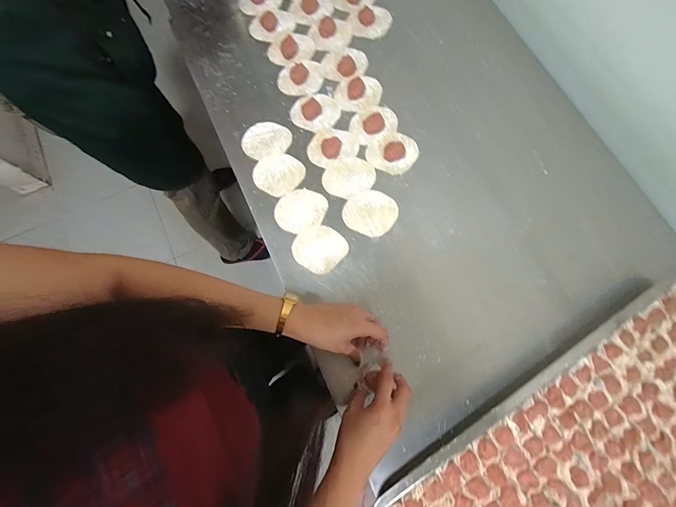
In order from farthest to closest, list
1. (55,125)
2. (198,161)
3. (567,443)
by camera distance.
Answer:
(198,161), (55,125), (567,443)

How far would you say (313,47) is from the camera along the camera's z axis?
2.084 ft

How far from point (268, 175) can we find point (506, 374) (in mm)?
494

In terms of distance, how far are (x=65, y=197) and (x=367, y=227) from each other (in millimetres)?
1632

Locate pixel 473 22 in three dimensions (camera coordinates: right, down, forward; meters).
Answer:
(0.265, -0.453, 0.639)

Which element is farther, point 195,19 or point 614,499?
point 195,19

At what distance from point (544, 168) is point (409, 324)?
0.36 m

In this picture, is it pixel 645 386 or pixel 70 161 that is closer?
pixel 645 386

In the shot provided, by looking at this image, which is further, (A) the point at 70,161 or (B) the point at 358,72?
(A) the point at 70,161

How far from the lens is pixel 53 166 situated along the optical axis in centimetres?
145.3

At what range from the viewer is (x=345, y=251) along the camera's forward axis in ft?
1.74

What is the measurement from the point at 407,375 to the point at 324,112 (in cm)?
47.4

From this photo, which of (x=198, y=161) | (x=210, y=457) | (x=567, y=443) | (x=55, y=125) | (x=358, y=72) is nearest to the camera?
(x=210, y=457)

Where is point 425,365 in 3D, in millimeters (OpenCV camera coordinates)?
(129, 167, 485)

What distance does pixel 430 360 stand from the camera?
0.49 metres

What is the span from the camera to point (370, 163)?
571 mm

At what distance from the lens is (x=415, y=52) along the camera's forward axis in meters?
0.62

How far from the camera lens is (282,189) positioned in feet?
1.85

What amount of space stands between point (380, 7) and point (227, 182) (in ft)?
3.31

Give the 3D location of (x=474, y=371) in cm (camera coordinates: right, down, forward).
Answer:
(20.0, 17.3, 47.9)

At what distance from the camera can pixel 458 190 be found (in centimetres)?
55.0

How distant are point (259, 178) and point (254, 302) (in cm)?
26.6

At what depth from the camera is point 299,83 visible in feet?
2.02
